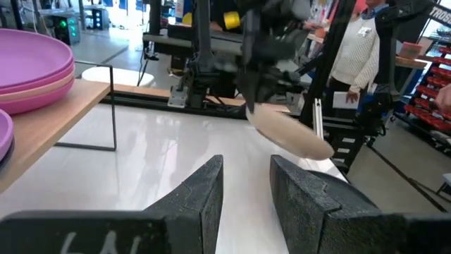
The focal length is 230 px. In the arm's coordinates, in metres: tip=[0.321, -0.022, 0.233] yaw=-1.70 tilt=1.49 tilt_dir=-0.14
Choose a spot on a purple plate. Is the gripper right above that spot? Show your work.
Purple plate: pixel (36, 56)
Spot straight below the gripper: below the image
Gap right in the image: about -0.288 m
Gap up in the image: about 0.250 m
Image right, in the arm's axes = (cos(yaw), sin(yaw)) = (cos(-1.70), sin(-1.70)) = (-0.129, -0.992)
Image up, in the arm's axes = (-sin(yaw), cos(yaw)) = (0.992, -0.129)
Move = gap right * image right + gap up * image up = -0.288 * (-0.129, -0.992) + 0.250 * (0.992, -0.129) = (0.285, 0.253) m
New position = tip + move = (0.321, -0.022) + (0.285, 0.253) = (0.606, 0.231) m
Distance to move = sqrt(0.285^2 + 0.253^2) = 0.381 m
Lined up (within 0.02 m)? 0.381 >= 0.02, so no
